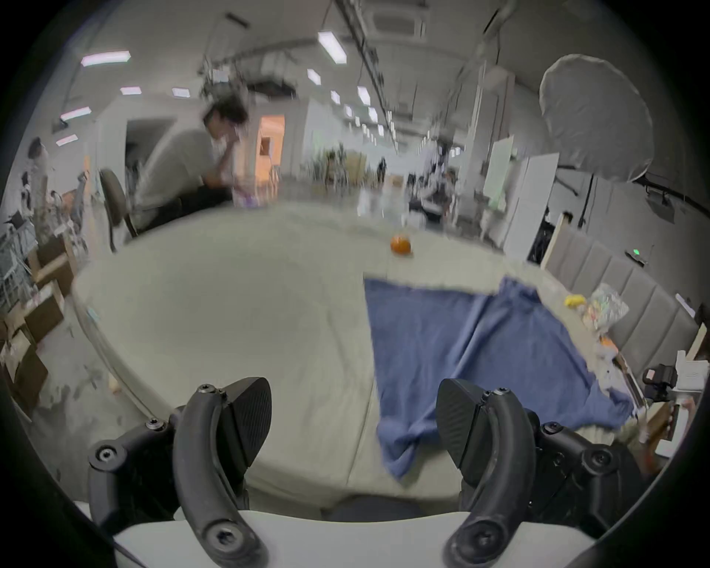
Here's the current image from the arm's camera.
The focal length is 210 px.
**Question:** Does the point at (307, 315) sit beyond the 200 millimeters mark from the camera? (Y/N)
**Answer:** Y.

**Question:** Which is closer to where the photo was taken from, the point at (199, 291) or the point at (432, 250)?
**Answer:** point at (199, 291)

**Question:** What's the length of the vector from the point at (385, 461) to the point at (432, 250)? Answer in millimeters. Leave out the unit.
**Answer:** 785

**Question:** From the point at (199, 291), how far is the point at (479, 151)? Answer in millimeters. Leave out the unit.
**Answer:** 6399

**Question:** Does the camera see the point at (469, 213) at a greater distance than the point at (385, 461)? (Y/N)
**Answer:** Y.

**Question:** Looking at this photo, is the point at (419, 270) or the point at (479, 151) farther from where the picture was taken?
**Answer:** point at (479, 151)

